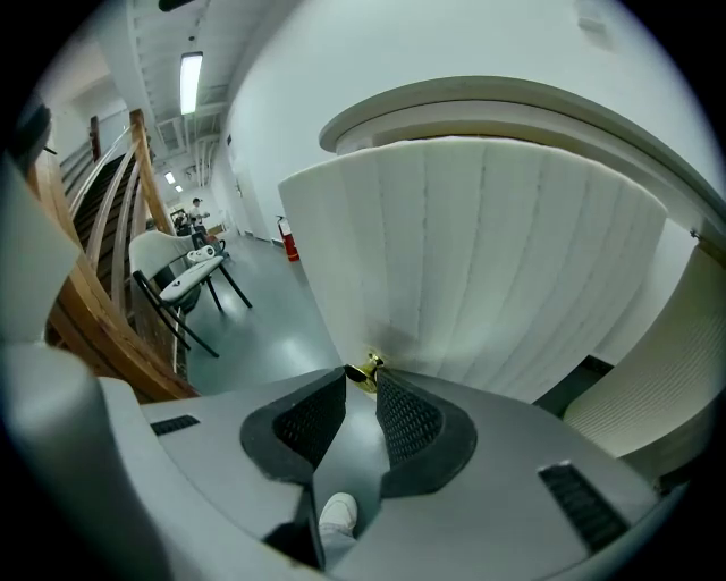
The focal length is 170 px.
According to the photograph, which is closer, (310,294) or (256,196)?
(310,294)

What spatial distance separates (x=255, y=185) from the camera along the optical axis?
5.657 ft

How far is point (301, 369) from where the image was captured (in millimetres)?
724

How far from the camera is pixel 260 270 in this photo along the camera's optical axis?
5.401 feet

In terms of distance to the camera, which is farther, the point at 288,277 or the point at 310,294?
the point at 288,277

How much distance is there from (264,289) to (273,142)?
1294 mm

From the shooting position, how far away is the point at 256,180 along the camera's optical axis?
1654mm

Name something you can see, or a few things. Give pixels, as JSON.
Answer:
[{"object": "knob", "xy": [365, 371]}]

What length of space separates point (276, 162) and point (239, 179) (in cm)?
142.0

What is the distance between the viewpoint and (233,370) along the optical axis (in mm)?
712

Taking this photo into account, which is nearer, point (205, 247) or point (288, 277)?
point (205, 247)

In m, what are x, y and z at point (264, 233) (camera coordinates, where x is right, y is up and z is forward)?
(-1.484, 0.821, 2.296)

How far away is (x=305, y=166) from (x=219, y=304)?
4.143 feet

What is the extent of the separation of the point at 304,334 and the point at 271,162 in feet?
5.167

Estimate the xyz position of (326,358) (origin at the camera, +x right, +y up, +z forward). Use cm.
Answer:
(-18.1, -33.5, 77.5)

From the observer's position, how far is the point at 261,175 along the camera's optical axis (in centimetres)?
152.3

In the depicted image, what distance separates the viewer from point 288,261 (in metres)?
1.733

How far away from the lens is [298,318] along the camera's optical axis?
100.8 cm
